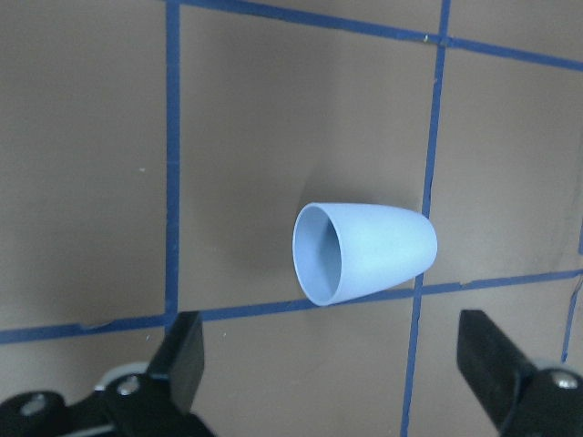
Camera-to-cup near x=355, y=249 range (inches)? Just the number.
11.3

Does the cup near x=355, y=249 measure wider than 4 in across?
No

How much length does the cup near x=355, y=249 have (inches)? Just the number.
4.6

